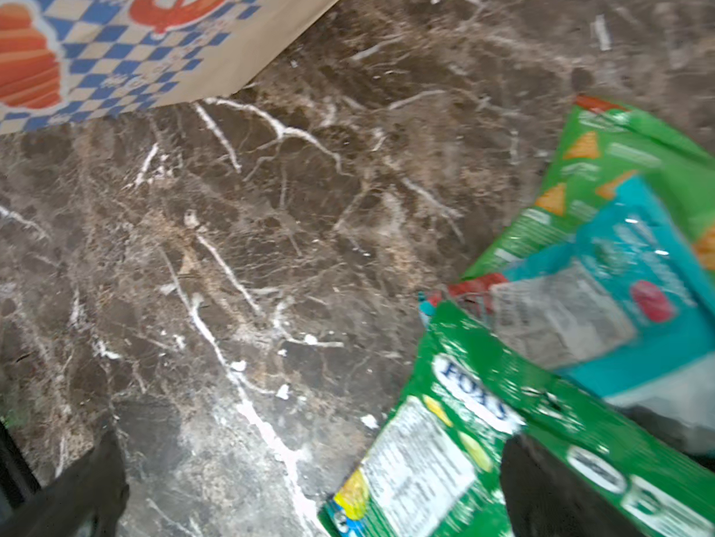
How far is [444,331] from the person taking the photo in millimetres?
209

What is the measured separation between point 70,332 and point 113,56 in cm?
24.6

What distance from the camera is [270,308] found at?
0.954 feet

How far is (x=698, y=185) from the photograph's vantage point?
22.0cm

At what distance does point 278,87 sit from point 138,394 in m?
0.258

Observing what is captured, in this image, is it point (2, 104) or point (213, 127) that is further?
point (213, 127)

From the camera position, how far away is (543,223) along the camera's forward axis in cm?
23.7

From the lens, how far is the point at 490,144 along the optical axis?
11.07 inches

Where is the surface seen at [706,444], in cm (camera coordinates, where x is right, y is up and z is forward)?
(15.9, -7.4, 20.6)

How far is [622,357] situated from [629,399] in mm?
17

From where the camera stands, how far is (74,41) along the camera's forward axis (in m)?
0.143

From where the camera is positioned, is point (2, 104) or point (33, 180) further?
point (33, 180)

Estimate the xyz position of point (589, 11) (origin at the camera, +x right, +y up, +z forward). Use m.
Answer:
(0.162, 0.171, 0.283)

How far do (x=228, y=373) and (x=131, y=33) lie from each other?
216 mm

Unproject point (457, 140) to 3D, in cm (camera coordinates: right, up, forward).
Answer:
(7.0, 8.7, 28.5)

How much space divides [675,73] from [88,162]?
0.466 m

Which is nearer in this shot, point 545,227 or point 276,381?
point 545,227

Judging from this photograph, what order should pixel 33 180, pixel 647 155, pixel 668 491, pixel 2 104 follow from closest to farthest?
pixel 2 104 → pixel 668 491 → pixel 647 155 → pixel 33 180

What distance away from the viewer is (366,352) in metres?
0.276

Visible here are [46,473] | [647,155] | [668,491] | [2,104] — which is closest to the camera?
[2,104]

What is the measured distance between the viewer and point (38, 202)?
1.119 feet

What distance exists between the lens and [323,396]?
0.908 feet

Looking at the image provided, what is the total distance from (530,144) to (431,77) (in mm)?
85
